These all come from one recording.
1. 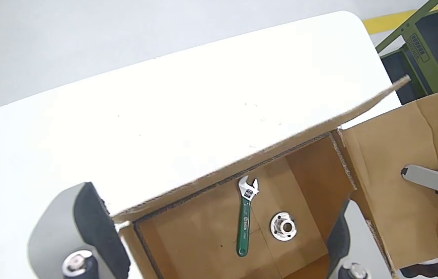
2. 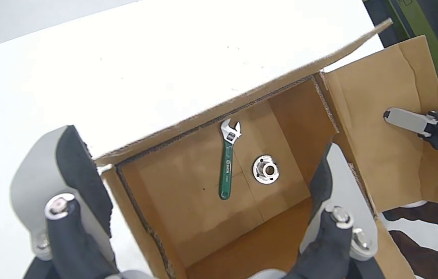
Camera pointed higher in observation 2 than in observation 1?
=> No
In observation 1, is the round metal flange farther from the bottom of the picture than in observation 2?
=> No
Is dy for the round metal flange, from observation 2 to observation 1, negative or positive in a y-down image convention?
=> Positive
